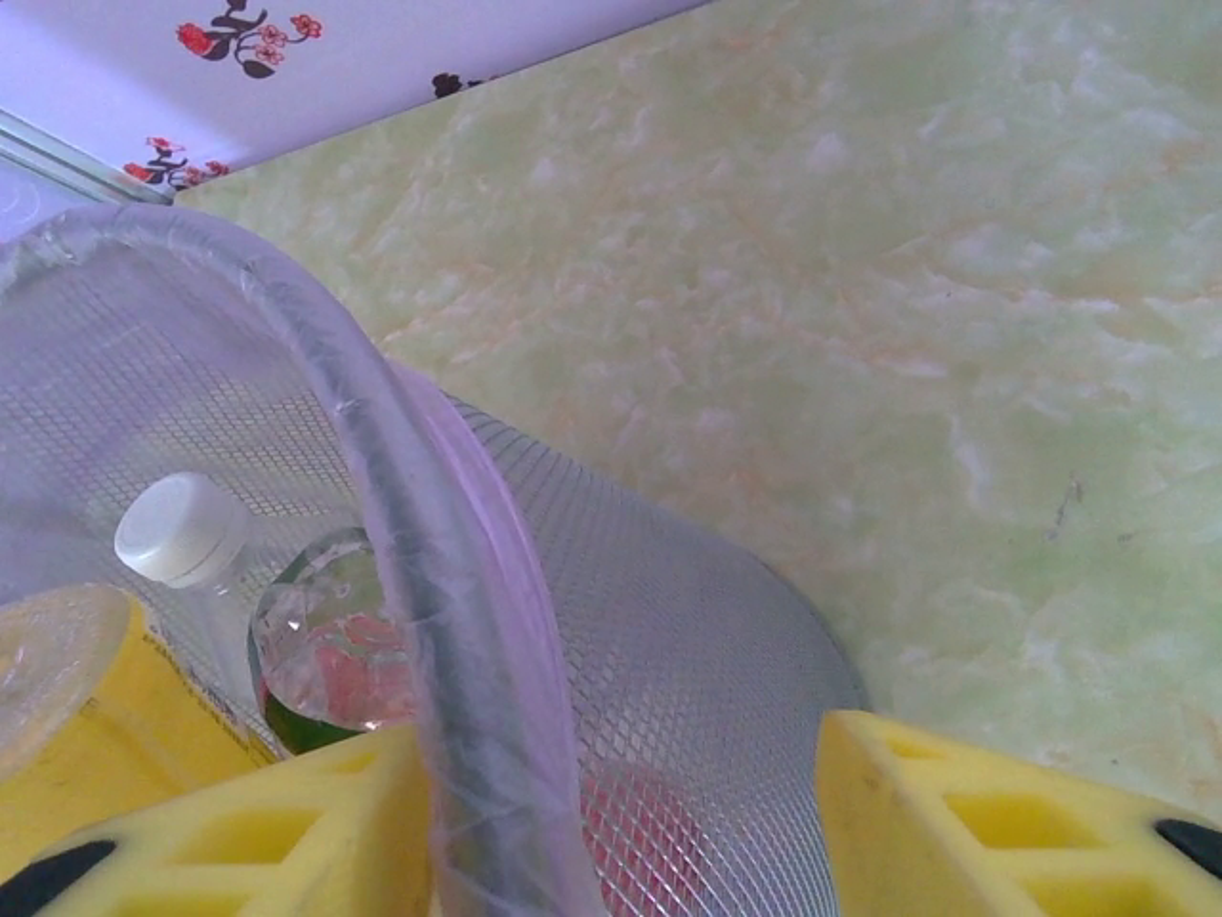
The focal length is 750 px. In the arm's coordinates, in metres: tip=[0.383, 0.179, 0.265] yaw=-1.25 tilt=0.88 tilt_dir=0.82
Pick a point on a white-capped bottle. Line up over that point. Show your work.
White-capped bottle: at (182, 530)
Going straight down, the gripper lands at: (630, 751)
Offset right in the image ≈ -0.163 m
Offset up in the image ≈ 0.055 m
Image right, in the arm's axes = (cos(yaw), sin(yaw)) = (cos(-1.25), sin(-1.25)) = (0.315, -0.949)
Image up, in the arm's axes = (-sin(yaw), cos(yaw)) = (0.949, 0.315)
Move = offset right × image right + offset up × image up = -0.163 × (0.315, -0.949) + 0.055 × (0.949, 0.315) = (0.001, 0.172) m
Target = tip + move = (0.383, 0.179) + (0.001, 0.172) = (0.384, 0.351) m
Distance to move = √(0.001² + 0.172²) = 0.172 m
Already lined up (within 0.02 m)? 0.172 ≥ 0.02, so no
